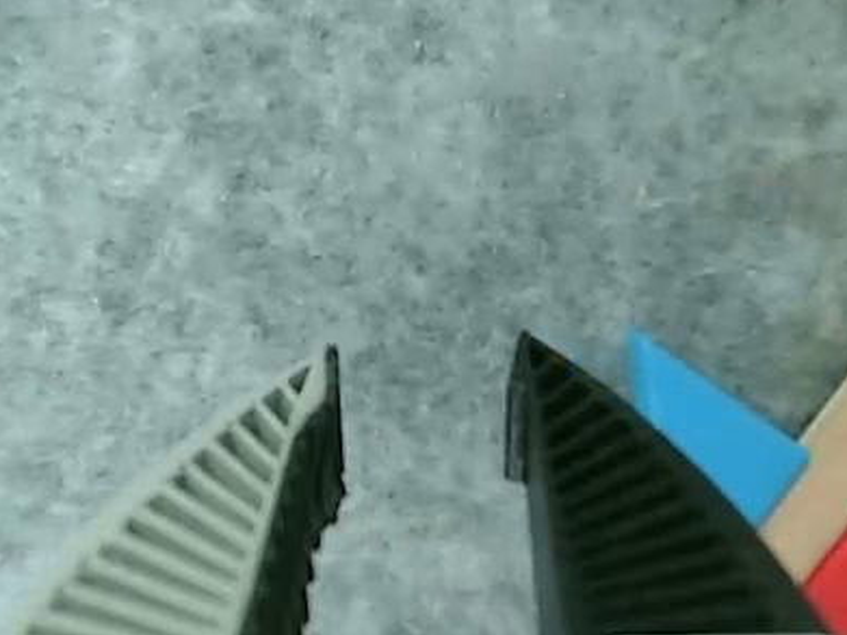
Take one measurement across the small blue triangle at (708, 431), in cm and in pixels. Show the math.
True size ~ 2.9 cm
Endpoints: (630, 371), (786, 492)
Size in pixels = sqrt((786 - 630)**2 + (492 - 371)**2) = 197 px
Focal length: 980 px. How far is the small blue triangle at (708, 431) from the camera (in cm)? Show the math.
Depth = focal length * true size / size in pixels = 980 * 2.9 / 197 = 14.4 cm
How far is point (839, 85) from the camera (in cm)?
14.3
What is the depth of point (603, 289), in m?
0.145
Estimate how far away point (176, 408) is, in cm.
14.2
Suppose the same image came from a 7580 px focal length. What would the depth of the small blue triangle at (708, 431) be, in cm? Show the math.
Depth = focal length * true size / size in pixels = 7580 * 2.9 / 197 = 111.6 cm
